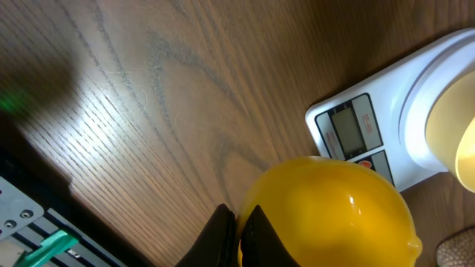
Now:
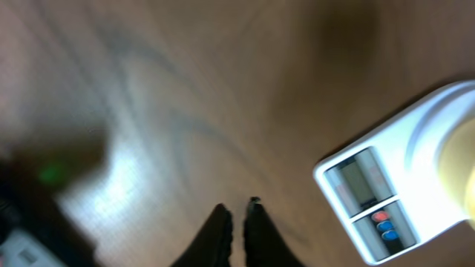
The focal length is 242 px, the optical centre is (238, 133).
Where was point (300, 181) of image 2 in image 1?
[290, 125]
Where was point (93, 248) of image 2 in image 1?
[66, 182]
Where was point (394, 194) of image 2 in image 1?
[382, 144]
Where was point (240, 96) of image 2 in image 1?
[234, 23]
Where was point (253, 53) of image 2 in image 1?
out of view
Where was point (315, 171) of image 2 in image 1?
[308, 115]
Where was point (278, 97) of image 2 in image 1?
[276, 28]
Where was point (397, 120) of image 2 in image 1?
[400, 66]
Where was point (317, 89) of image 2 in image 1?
[320, 23]
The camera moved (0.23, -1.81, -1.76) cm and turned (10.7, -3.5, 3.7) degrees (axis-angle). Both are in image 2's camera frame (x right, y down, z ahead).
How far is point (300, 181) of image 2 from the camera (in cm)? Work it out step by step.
Same point in image 1: (290, 125)
Lens distortion: small
Corrected for the turn = (290, 125) rotated by (-10.7, 3.5, -3.7) degrees = (307, 167)
Shift in y = 167 − 181 = -14 px
Pixels from centre = 167 − 133 = 34 px
Depth = (focal length × move down − pixels from centre × move ahead) / shift = (242 × (-1.81) − 34 × (-1.76)) / (-14) = (-438.02 − (-59.84)) / (-14) = -378.18 / (-14) = 27.0 cm
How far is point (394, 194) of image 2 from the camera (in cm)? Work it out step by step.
Same point in image 1: (382, 144)
Lens distortion: small
Corrected for the turn = (382, 144) rotated by (-10.7, 3.5, -3.7) degrees = (408, 181)
Shift in x = 408 − 394 = 14 px
Pixels from centre = 408 − 238 = 170 px
Depth = (focal length × move right − pixels from centre × move ahead) / shift = (242 × 0.23 − 170 × (-1.76)) / 14 = (55.66 − (-299.2)) / 14 = 354.86 / 14 = 25.3 cm
